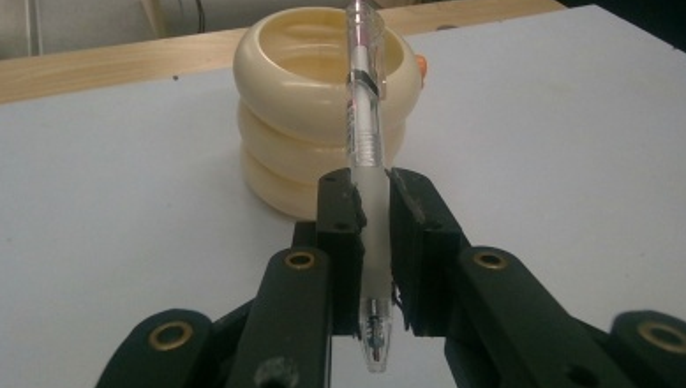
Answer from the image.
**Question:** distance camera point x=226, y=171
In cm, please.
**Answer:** 26.2 cm.

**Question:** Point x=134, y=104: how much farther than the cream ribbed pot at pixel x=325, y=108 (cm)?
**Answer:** 11.2 cm.

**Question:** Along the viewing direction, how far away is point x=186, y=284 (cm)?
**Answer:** 20.5 cm.

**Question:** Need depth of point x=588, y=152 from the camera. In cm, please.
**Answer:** 33.5 cm.

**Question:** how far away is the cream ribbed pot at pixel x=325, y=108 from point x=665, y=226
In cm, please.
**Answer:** 27.7 cm.

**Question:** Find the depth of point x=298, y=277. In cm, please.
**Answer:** 7.0 cm.

